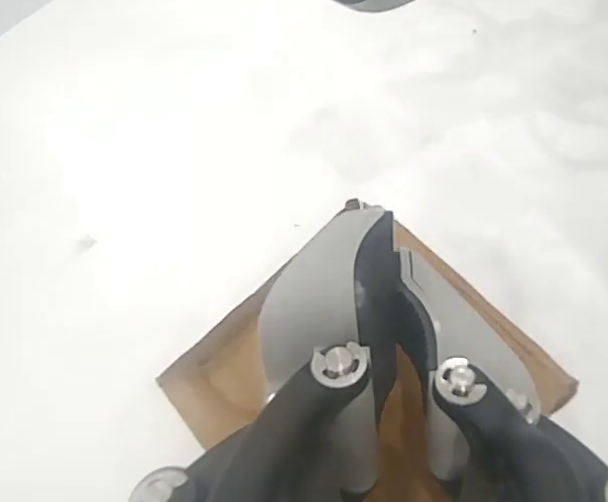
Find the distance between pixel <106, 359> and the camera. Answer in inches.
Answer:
9.3 in.
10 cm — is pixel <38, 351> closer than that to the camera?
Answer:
No.
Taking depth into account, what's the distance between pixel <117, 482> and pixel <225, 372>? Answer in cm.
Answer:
6.0 cm.
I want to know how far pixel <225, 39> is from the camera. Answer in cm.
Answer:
32.2 cm.
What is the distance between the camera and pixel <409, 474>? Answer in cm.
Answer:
19.0 cm.
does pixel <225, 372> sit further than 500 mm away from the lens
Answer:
No.
